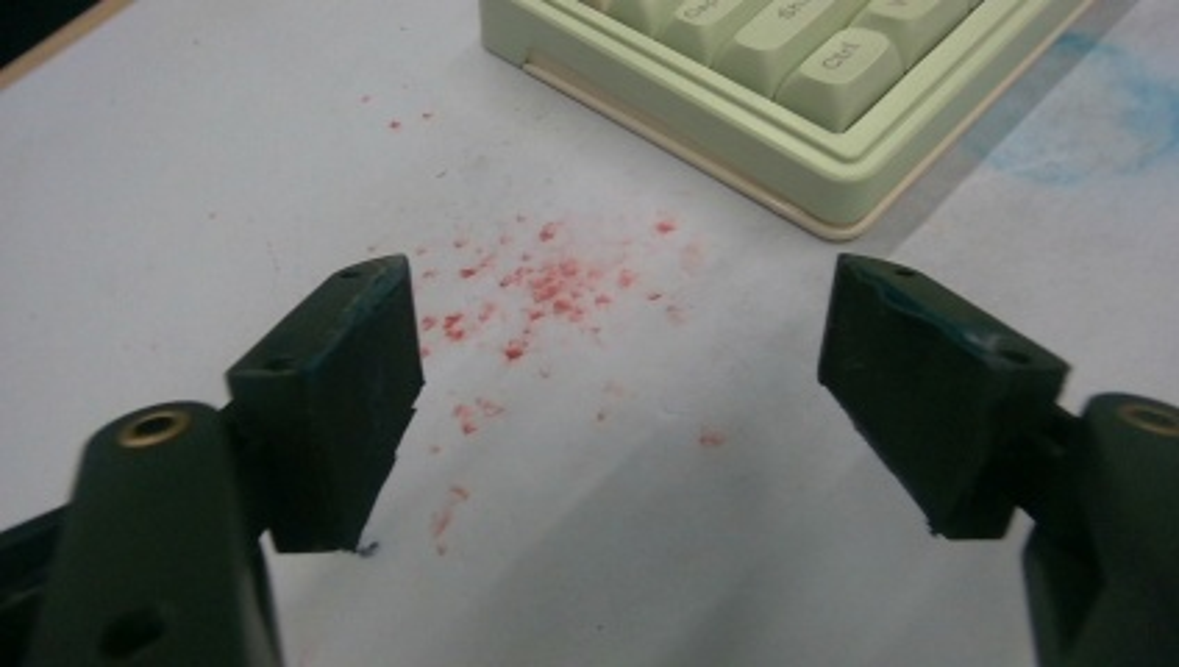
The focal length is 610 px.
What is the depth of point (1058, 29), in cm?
14.8
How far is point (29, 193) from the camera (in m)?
0.25
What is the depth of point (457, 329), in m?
0.16
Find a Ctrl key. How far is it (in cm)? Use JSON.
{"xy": [849, 73], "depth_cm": 12.6}
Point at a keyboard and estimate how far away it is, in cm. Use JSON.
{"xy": [807, 95], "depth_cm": 13.0}
